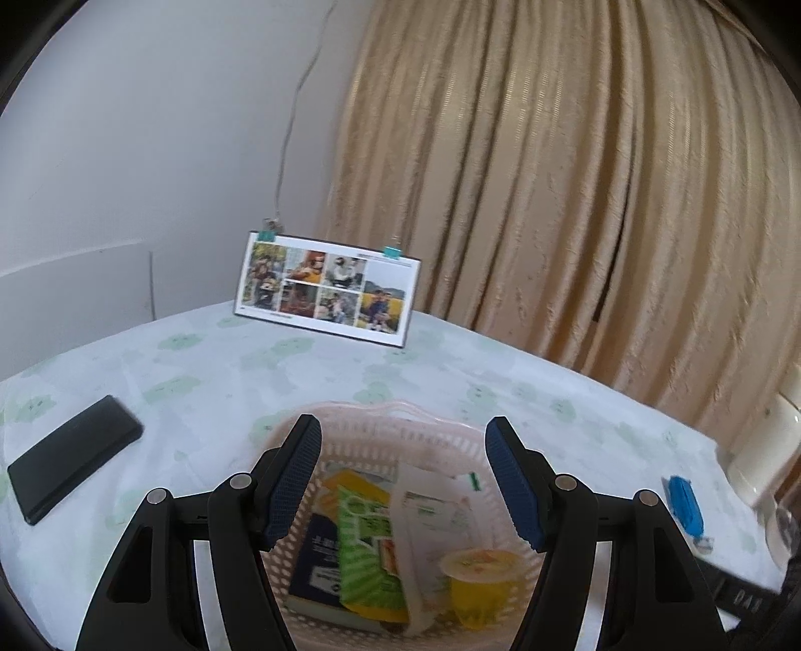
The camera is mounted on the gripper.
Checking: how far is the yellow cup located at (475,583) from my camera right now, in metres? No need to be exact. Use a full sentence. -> The range from the camera to the yellow cup located at (475,583) is 0.12 metres.
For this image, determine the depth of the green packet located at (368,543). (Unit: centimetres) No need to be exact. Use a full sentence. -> From where the picture was taken, the green packet located at (368,543) is about 13 centimetres away.
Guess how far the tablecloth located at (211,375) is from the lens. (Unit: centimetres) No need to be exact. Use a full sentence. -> Relative to the camera, the tablecloth located at (211,375) sits at a depth of 30 centimetres.
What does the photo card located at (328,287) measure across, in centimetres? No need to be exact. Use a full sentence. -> Measured across, the photo card located at (328,287) comes to 14 centimetres.
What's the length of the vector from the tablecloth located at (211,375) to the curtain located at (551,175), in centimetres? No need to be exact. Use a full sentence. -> Between the tablecloth located at (211,375) and the curtain located at (551,175), the distance is 99 centimetres.
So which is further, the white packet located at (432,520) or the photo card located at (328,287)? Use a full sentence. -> From the camera's viewpoint, the farther of the white packet located at (432,520) and the photo card located at (328,287) is the photo card.
